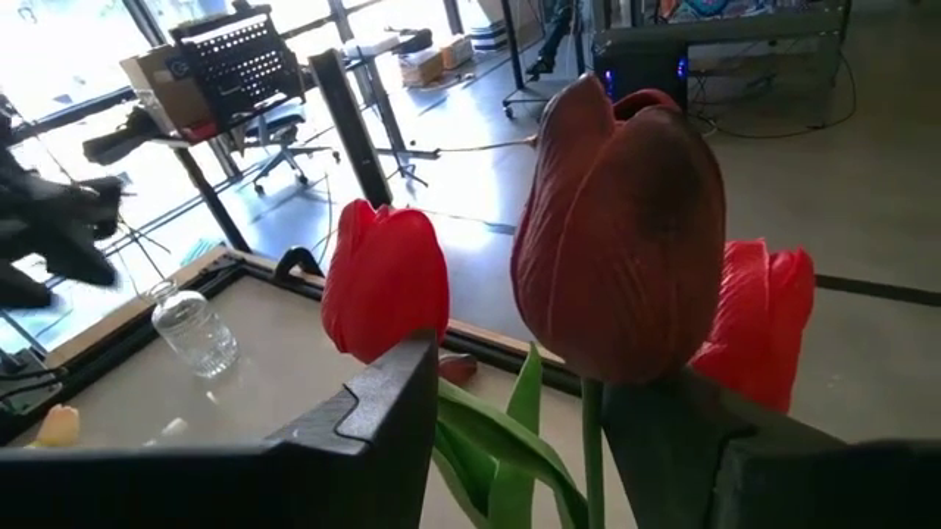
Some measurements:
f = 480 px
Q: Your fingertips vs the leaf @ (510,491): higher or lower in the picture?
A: Higher.
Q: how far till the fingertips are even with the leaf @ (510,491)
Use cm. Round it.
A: 1 cm.
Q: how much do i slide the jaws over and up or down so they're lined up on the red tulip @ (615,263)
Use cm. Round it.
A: 1 cm to the right, then 3 cm up.
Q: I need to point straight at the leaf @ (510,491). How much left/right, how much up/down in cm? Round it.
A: 0 cm to the left, then 5 cm down.
